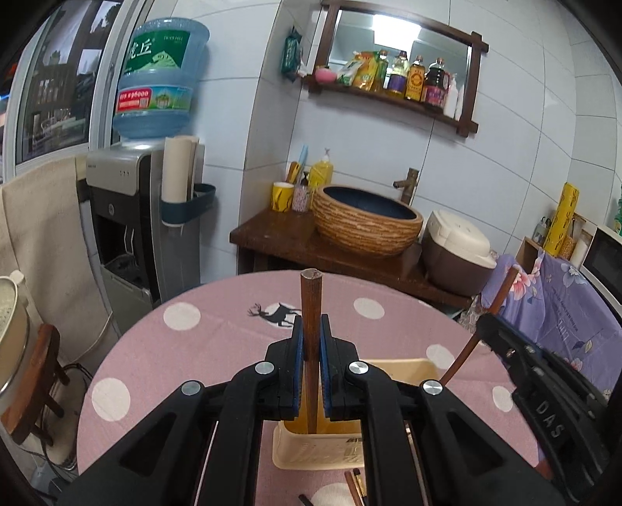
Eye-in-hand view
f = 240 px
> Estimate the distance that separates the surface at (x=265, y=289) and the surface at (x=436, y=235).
My estimate is 48.0 cm.
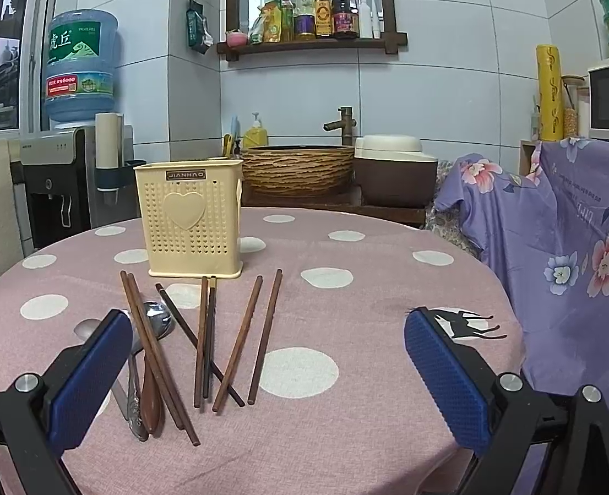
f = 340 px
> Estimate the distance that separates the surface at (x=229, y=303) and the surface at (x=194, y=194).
My estimate is 14.5 cm.
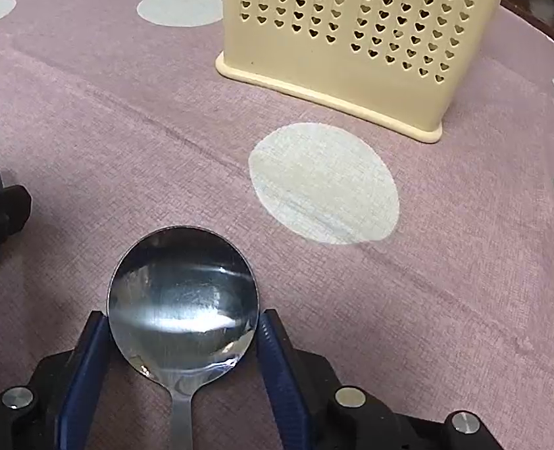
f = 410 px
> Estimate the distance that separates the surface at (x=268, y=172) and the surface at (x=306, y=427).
My estimate is 11.7 cm.
